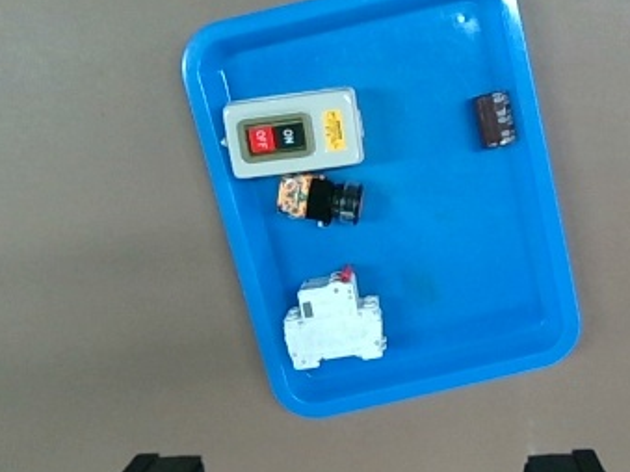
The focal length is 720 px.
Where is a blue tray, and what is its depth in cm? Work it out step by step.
Position in the image: (456, 240)
Endpoints: (226, 229), (546, 155)
Span in the image = √((546 − 226)² + (229 − 155)²) = 328 px
True span ≈ 26.2 cm
Depth = focal length × true span / span in the image = 720 × 26.2 / 328 = 57.5 cm
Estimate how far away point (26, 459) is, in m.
0.64
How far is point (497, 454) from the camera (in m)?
0.65
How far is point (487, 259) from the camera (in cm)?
61.6
